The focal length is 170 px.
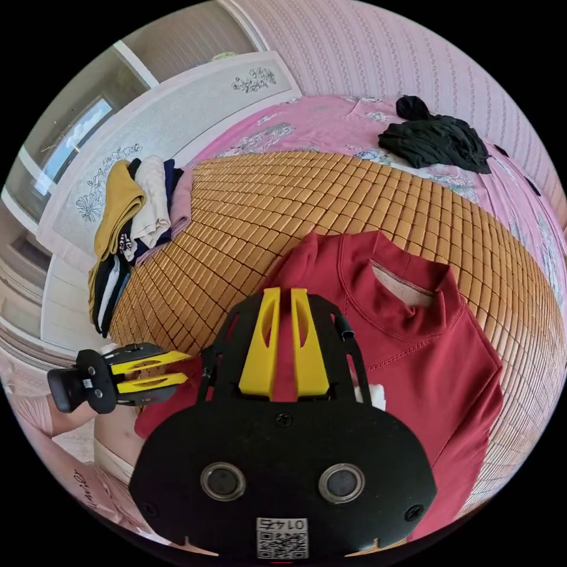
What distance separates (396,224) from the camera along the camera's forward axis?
0.20 metres

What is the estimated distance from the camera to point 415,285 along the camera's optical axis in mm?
152

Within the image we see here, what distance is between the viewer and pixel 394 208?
0.20 meters

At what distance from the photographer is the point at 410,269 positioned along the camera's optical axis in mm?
158

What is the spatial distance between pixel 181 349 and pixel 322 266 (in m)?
0.23

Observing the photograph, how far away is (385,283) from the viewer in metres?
0.16

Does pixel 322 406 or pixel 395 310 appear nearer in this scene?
pixel 322 406

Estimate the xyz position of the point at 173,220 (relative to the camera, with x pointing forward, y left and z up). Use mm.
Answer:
(325, 266, 166)

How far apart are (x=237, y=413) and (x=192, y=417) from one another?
1.7cm

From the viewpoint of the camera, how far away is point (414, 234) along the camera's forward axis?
7.22 inches

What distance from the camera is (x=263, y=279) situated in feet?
0.72

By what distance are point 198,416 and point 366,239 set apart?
0.21 meters

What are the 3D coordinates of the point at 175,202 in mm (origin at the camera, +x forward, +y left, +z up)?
(341, 282, 223)

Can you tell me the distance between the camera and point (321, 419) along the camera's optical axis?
0.142ft

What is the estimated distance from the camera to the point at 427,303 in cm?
14.3

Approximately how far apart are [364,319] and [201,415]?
15.8cm

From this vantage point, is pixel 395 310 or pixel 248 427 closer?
pixel 248 427

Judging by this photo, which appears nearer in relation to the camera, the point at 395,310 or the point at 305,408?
the point at 305,408

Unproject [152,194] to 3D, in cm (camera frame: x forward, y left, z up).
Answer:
(29.4, 33.1, 23.6)

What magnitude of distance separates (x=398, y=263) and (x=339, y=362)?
159 mm

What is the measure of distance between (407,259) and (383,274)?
0.129ft
